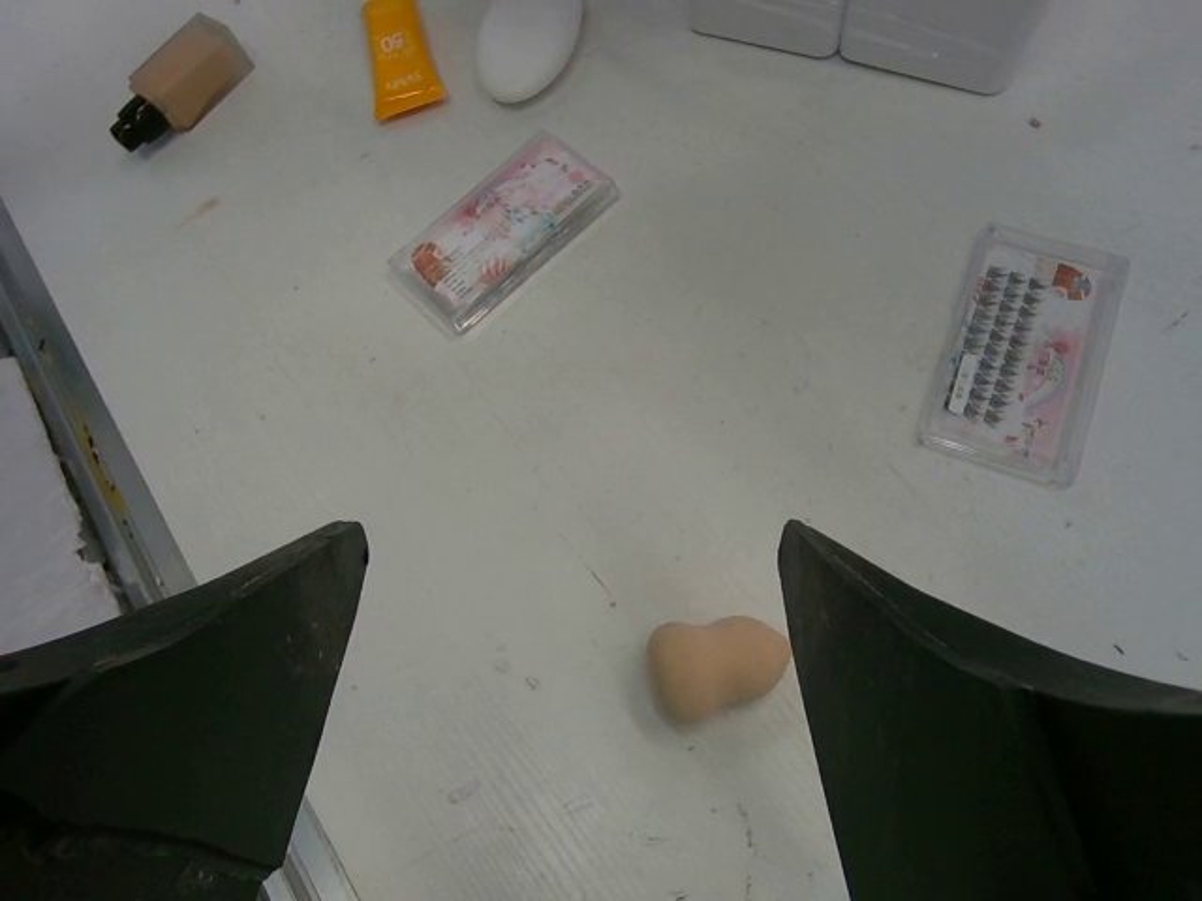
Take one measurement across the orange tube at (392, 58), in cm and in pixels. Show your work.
Physical span ≈ 3.6 cm
Edge pixels: (372, 61), (428, 54)
Span in the image = √((428 − 372)² + (61 − 54)²) = 56 px
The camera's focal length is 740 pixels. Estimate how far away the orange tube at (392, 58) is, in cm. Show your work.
Depth = focal length × physical span ÷ span in the image = 740 × 3.6 ÷ 56 = 47.6 cm
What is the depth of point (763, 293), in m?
0.368
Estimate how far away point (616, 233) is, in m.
0.395
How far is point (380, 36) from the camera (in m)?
0.458
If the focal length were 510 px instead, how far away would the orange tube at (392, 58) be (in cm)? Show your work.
Depth = focal length × physical span ÷ span in the image = 510 × 3.6 ÷ 56 = 32.8 cm
